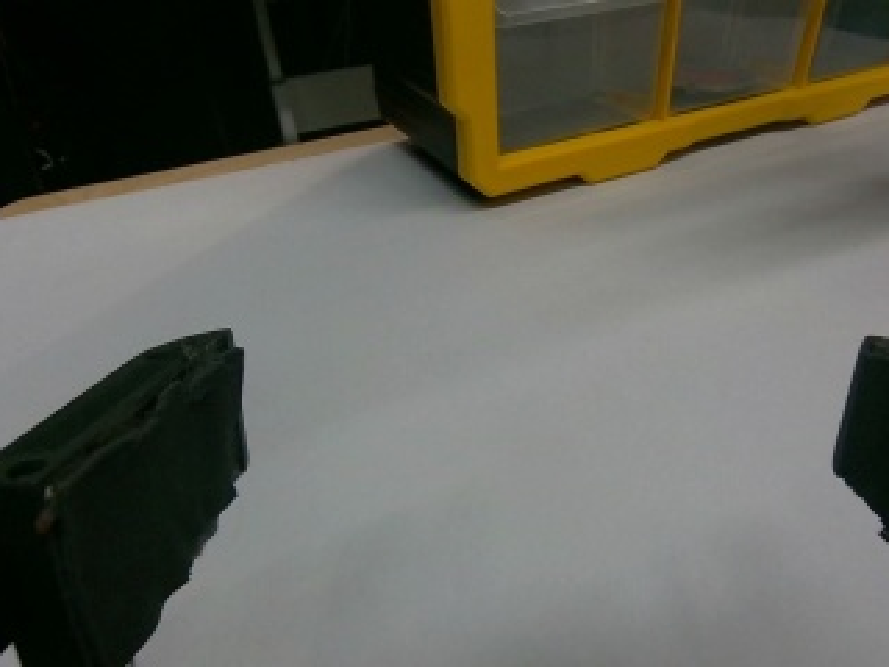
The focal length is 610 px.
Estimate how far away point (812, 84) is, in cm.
41.3
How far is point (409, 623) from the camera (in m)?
0.15
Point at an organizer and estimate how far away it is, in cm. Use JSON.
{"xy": [545, 90], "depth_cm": 32.6}
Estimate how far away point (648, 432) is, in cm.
19.7
